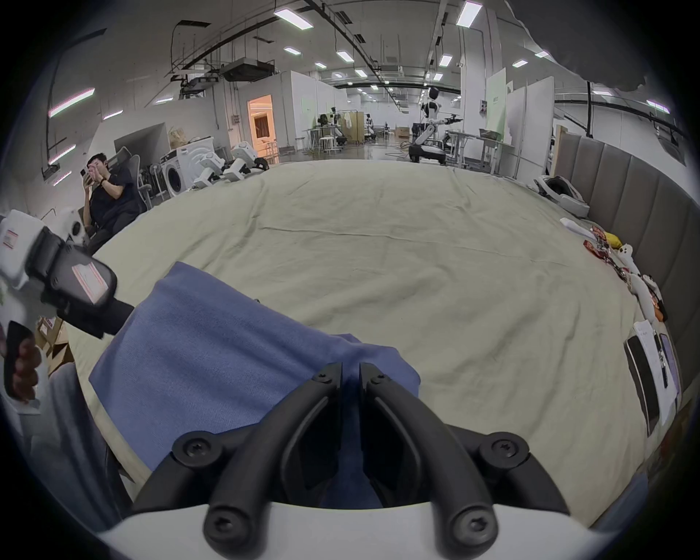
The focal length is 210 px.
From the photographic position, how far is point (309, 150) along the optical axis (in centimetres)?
552.9

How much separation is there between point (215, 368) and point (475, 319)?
22.1 centimetres

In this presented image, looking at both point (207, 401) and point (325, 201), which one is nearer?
point (207, 401)

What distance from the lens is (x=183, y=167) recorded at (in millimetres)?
1650

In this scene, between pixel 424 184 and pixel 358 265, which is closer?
pixel 358 265

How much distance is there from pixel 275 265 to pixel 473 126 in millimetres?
6100

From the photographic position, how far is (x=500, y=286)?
20.2 centimetres

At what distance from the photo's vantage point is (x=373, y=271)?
228 mm

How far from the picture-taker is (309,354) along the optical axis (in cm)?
12.7

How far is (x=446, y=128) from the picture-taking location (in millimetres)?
3003

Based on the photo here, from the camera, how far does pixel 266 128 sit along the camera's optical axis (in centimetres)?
551.8

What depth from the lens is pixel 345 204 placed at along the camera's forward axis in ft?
1.278

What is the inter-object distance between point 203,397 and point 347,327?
0.415 ft

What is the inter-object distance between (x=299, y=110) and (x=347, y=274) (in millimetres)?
7535

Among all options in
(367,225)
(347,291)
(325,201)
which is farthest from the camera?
(325,201)

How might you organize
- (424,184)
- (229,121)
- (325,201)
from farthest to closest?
1. (229,121)
2. (424,184)
3. (325,201)

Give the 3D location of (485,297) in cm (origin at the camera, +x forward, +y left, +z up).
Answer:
(19.1, -14.5, -1.8)

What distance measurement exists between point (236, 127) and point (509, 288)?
27.527 ft

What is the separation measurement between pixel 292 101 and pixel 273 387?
7.634 m

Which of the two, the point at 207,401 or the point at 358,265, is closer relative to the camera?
the point at 207,401

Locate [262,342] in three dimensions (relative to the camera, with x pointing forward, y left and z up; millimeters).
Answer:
(130, 60, -42)

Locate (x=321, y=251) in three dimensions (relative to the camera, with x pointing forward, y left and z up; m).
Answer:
(0.261, 0.037, 0.037)

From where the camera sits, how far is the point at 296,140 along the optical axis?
5.605m
